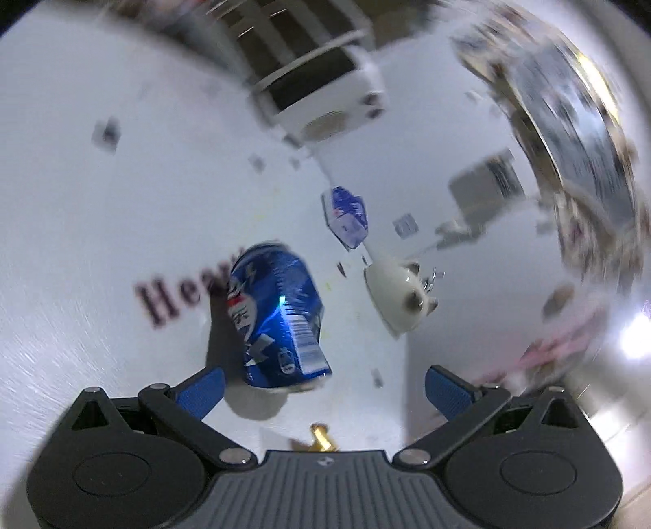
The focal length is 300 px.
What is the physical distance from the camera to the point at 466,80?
0.612 metres

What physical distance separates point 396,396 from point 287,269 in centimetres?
40.4

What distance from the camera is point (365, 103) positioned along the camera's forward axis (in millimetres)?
524

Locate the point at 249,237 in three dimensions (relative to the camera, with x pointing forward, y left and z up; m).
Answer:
(0.306, 0.079, 0.063)

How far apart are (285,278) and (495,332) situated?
804 millimetres

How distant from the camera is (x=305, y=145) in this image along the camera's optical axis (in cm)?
62.5

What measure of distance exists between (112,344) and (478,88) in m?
0.936

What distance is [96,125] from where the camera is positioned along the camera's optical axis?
154 mm

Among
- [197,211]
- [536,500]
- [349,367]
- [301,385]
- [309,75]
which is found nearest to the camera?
[536,500]

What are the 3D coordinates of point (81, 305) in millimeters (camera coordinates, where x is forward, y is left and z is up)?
(120, 126, -4)

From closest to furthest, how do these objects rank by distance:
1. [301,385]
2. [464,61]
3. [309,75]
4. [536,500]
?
[536,500], [301,385], [309,75], [464,61]

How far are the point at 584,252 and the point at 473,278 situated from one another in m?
0.392

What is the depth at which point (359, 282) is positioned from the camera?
0.612 meters

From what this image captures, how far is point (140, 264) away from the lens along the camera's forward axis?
168mm

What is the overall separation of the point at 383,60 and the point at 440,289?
686mm

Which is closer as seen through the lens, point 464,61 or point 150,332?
point 150,332

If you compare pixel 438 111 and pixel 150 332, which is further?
pixel 438 111

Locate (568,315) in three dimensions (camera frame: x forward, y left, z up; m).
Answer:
(0.719, -0.753, -0.054)

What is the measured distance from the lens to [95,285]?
5.21 inches

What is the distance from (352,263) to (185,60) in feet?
1.646

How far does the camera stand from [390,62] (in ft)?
2.135

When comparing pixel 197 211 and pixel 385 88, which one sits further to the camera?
pixel 385 88

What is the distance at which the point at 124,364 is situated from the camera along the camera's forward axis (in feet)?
0.436
